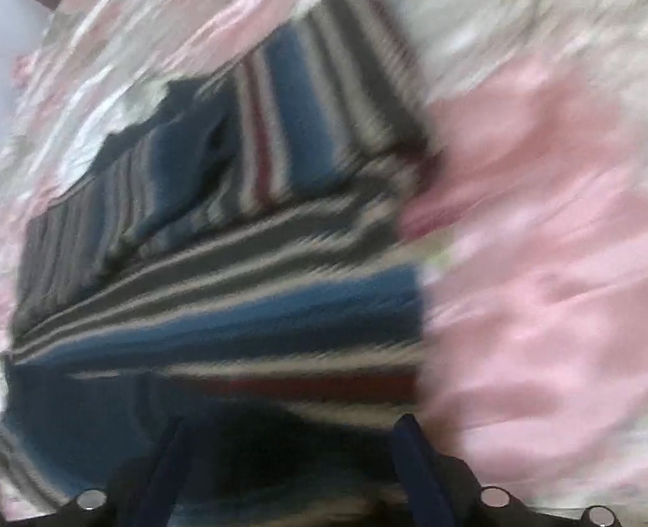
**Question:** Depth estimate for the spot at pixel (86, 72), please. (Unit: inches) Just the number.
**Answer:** 23.3

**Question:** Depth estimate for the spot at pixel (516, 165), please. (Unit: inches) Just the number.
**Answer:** 5.6

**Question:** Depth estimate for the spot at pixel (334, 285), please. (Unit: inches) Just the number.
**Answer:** 6.6

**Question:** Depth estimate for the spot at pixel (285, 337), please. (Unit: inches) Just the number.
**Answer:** 6.9

